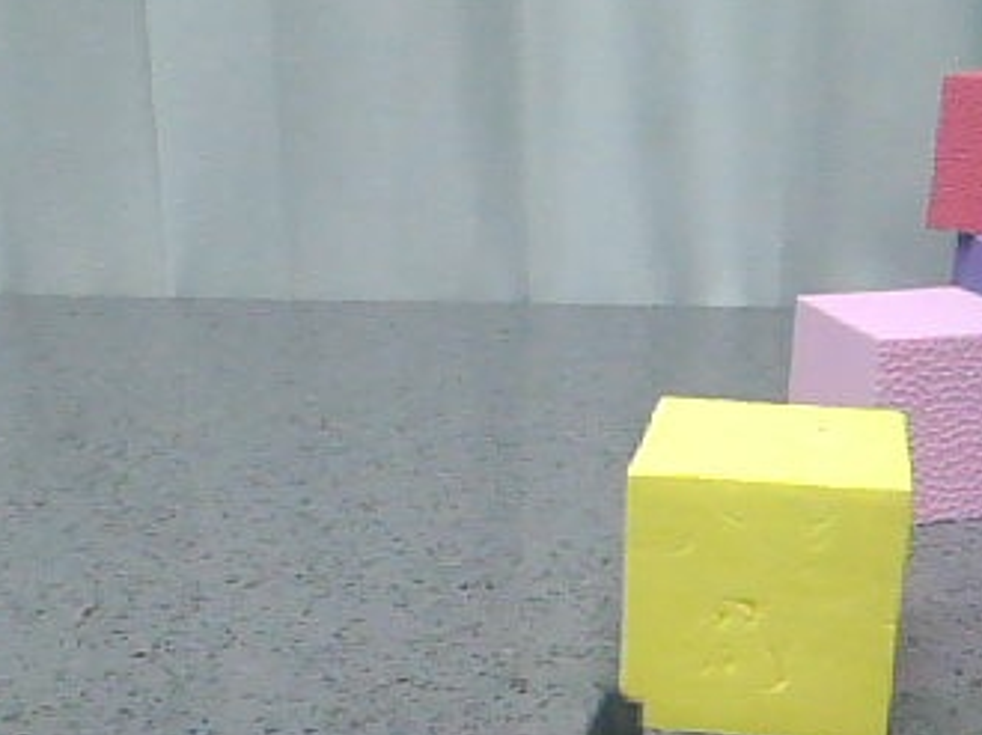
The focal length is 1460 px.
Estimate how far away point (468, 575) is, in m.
0.413
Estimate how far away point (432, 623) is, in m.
0.383
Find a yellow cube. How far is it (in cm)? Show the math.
Pixel: (769, 510)
Endpoints: (627, 565), (900, 580)
Size in the image = √((900 − 627)² + (580 − 565)²) = 273 px
True size ≈ 5.8 cm
Distance from the camera = focal length × true size ÷ size in the image = 1460 × 5.8 ÷ 273 = 31.0 cm
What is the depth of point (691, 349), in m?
0.659
